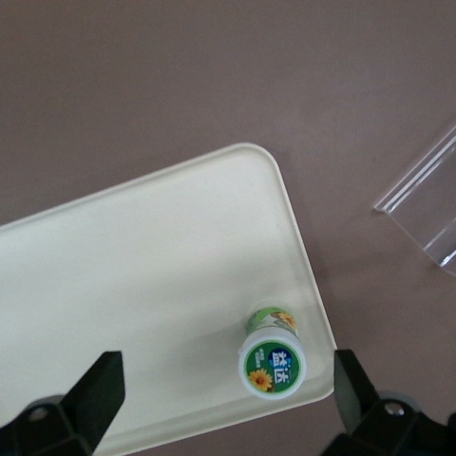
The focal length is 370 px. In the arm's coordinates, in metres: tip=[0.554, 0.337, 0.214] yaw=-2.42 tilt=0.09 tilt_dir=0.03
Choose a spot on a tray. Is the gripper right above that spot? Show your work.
Tray: at (118, 284)
Going straight down, the gripper lands at: (262, 267)
Error right in the picture ~ -0.148 m
Error up in the picture ~ -0.017 m
Picture right, in the arm's axes = (cos(yaw), sin(yaw)) = (cos(-2.42), sin(-2.42)) = (-0.751, -0.661)
Picture up, in the arm's axes = (-sin(yaw), cos(yaw)) = (0.661, -0.751)
Move = error right * picture right + error up * picture up = -0.148 * (-0.751, -0.661) + (-0.017) * (0.661, -0.751) = (0.100, 0.111) m
Target = tip + move = (0.554, 0.337) + (0.100, 0.111) = (0.654, 0.448) m
Distance to move = sqrt(0.100**2 + 0.111**2) = 0.149 m
Lined up (within 0.02 m)? 0.149 >= 0.02, so no
